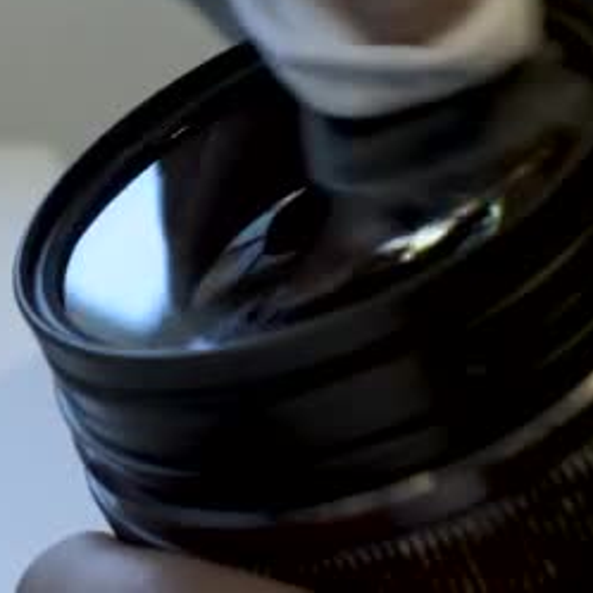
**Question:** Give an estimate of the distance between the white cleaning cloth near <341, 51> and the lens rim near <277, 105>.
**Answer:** It comes to 37 mm.

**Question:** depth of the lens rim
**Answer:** Maybe 393 mm.

